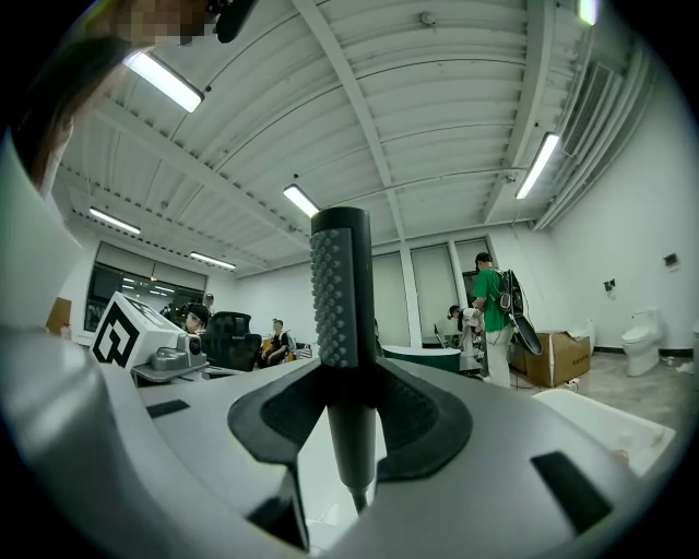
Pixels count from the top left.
**Question:** Which is closer: the point at column 450, row 332, the point at column 235, row 141?
**Answer:** The point at column 235, row 141.

**Question:** Can you tell how far the point at column 339, row 187 is from the camera?
**Answer:** Roughly 219 cm.

**Question:** Please compute the straight-line distance between the point at column 215, row 256 and the point at column 294, row 332.
**Answer:** Roughly 297 cm.

**Question:** From where the camera stands, is the point at column 297, row 271 or the point at column 427, row 322 closer?
**Answer:** The point at column 427, row 322.

**Question:** How far does the camera sit from the point at column 294, row 332?
**Answer:** Roughly 395 cm.

**Question:** So how far away from us is the point at column 215, row 256 in this picture?
**Answer:** Roughly 368 cm.

